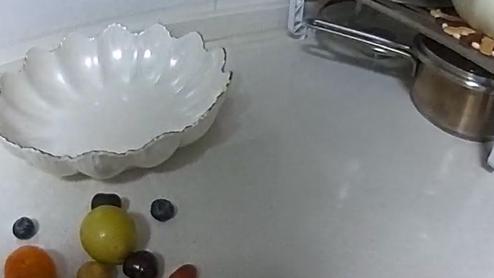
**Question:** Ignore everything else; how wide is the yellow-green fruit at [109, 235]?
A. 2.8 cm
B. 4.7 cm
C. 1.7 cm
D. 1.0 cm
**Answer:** B

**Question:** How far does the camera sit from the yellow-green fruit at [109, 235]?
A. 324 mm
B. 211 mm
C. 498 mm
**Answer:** A

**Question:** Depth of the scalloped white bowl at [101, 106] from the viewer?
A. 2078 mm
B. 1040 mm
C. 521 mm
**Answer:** C

